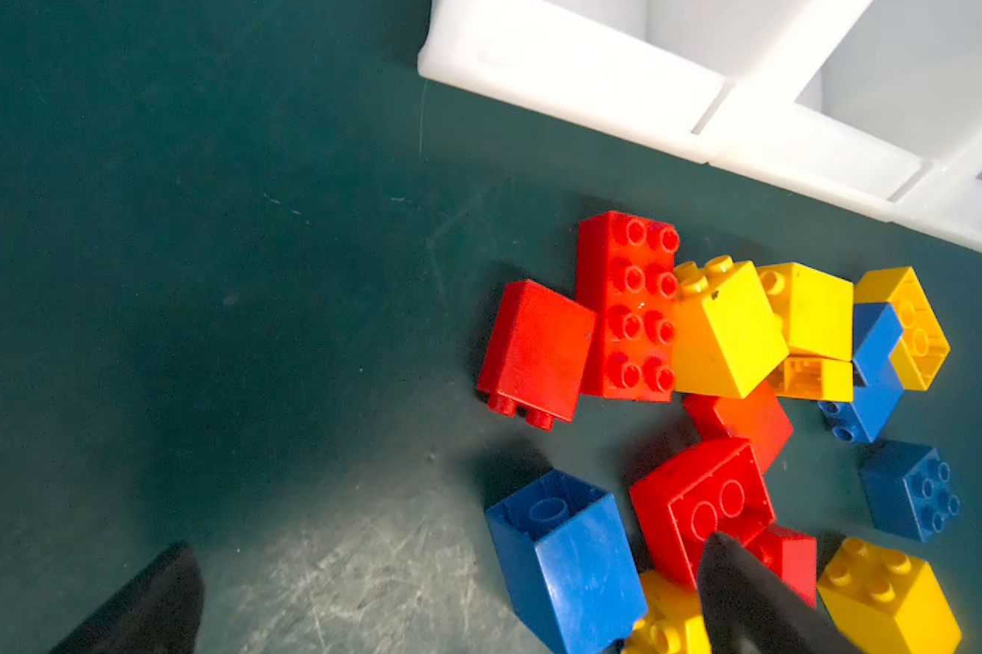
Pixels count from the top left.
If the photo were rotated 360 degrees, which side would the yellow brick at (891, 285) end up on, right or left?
right
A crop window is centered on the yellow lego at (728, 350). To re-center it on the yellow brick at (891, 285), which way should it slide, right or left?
right
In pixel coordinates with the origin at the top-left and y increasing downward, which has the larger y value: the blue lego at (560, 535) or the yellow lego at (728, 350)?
the blue lego
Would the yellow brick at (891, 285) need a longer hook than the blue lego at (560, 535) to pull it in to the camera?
yes
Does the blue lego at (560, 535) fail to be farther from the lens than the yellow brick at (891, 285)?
yes
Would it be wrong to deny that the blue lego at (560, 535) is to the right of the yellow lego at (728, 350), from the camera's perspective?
no
